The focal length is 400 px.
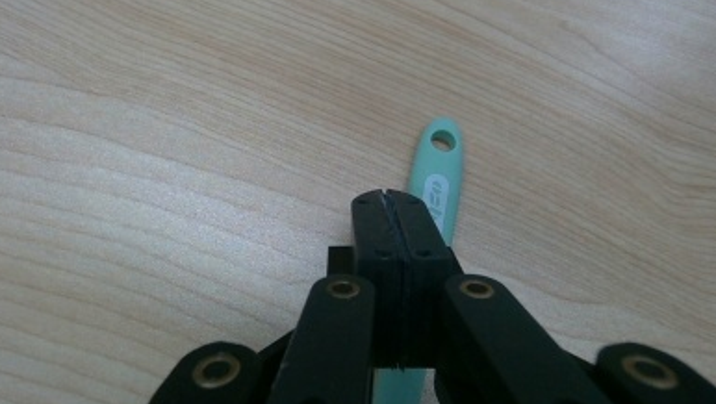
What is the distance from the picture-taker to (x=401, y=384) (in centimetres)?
8.4

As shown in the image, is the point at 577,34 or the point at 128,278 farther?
the point at 577,34

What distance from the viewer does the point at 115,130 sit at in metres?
0.12

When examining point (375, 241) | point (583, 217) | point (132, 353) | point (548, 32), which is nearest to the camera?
point (375, 241)

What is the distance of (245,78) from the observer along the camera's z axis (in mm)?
131

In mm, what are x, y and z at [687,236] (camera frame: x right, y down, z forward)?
(102, 11, 126)

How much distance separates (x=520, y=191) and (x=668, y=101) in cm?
6.8

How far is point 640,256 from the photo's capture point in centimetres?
12.3

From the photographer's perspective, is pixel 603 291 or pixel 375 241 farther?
pixel 603 291

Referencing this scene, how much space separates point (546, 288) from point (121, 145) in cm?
13.3

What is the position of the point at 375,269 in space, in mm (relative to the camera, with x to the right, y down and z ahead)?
(3, 13, 76)

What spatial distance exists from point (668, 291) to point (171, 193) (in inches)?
5.88

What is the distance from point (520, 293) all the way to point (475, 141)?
0.05m

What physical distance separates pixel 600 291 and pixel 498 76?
0.08 metres

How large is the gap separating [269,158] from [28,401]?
87 millimetres

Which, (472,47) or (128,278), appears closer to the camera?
(128,278)

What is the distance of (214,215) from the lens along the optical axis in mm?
116

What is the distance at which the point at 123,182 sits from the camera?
117mm

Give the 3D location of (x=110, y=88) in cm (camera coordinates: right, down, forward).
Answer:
(-7.9, -3.6, 12.6)

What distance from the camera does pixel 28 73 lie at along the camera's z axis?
0.411ft

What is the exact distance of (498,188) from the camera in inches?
4.95

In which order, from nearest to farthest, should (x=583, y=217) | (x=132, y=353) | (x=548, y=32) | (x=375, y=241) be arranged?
1. (x=375, y=241)
2. (x=132, y=353)
3. (x=583, y=217)
4. (x=548, y=32)

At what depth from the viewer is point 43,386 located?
0.10 meters
